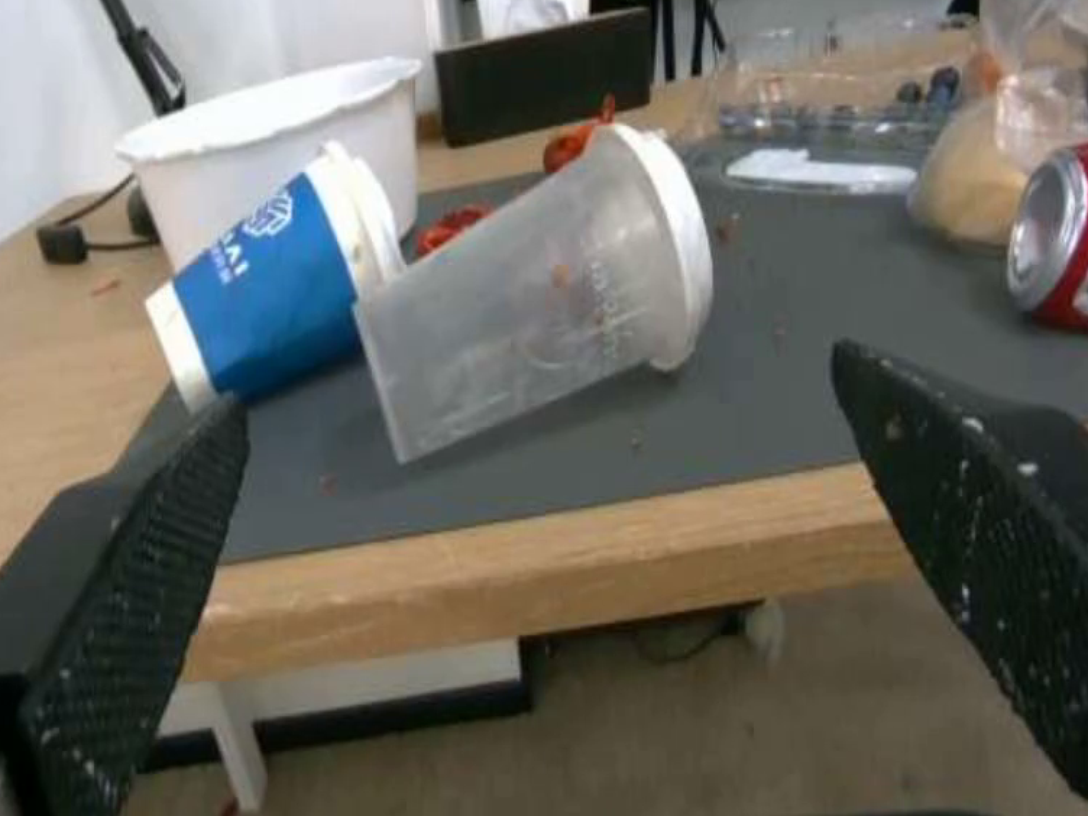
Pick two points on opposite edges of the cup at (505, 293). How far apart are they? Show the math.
Actual size ≈ 14.8 cm
Endpoints: (363, 343), (705, 224)
Apparent size = sqrt((705 - 363)^2 + (343 - 224)^2) = 362 px
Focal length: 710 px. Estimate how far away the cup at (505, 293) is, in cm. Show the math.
Depth = focal length * actual size / apparent size = 710 * 14.8 / 362 = 29.0 cm
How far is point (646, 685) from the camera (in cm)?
121.3
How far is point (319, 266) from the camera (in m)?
0.364
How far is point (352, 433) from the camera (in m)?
0.342
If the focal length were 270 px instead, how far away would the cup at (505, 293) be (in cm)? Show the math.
Depth = focal length * actual size / apparent size = 270 * 14.8 / 362 = 11.0 cm
